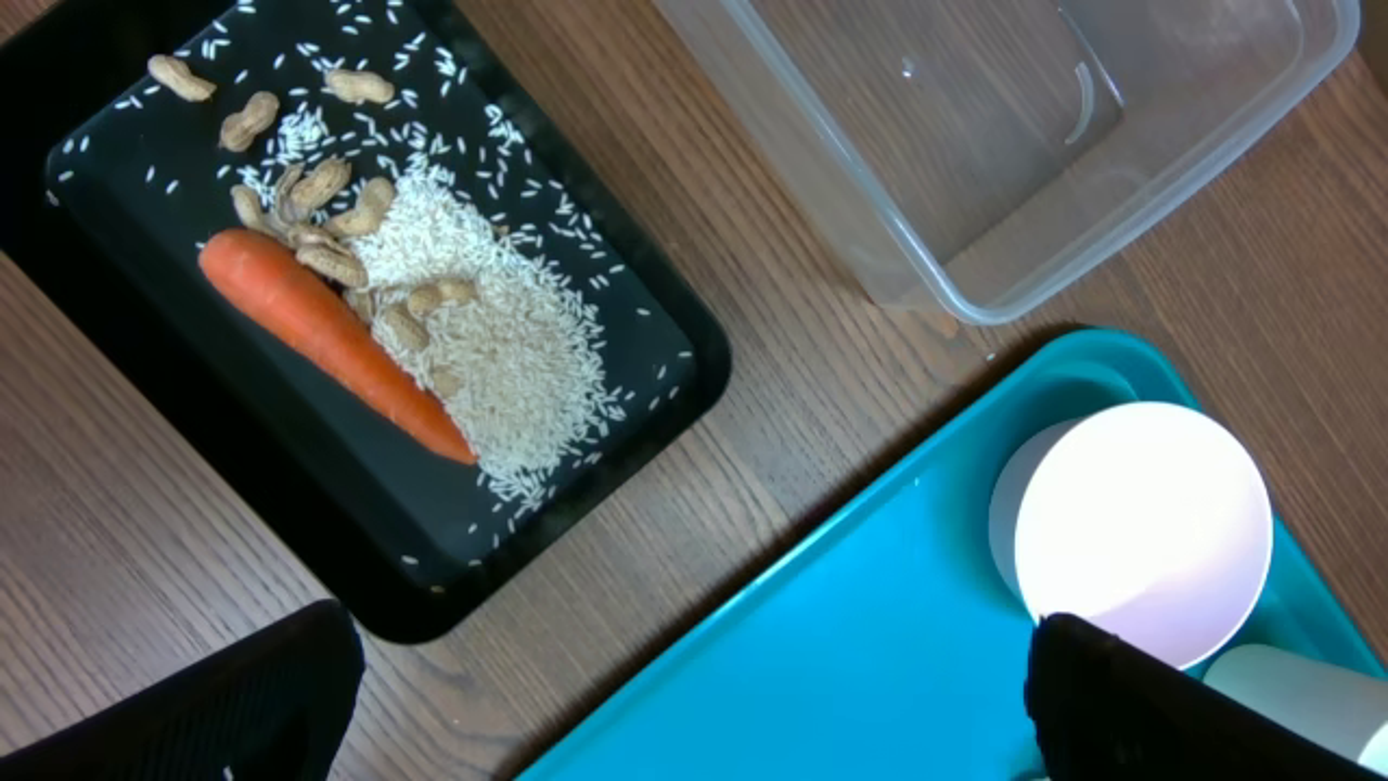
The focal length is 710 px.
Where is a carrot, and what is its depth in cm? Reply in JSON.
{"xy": [272, 289], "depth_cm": 27.9}
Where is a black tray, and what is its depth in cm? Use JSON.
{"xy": [176, 339], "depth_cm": 29.8}
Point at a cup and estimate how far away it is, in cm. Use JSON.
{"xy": [1131, 510], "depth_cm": 33.2}
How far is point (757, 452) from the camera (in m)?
0.331
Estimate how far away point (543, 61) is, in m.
0.311
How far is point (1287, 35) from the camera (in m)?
0.258
